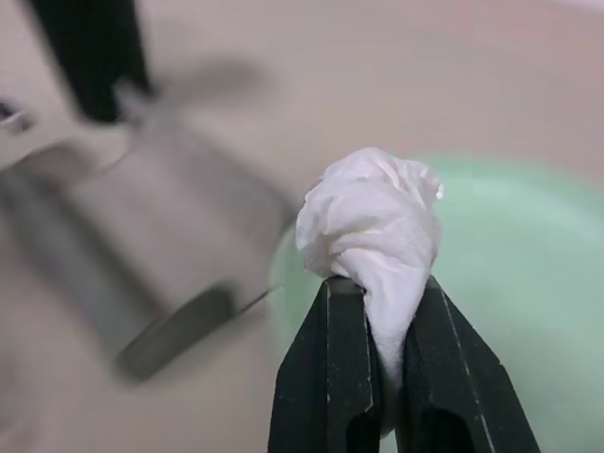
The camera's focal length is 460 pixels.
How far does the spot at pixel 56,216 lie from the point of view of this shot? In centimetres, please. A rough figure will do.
The spot at pixel 56,216 sits about 22 centimetres away.

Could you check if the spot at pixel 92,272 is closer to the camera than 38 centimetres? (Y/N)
Y

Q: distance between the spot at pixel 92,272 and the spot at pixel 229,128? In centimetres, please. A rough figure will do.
It's about 15 centimetres.

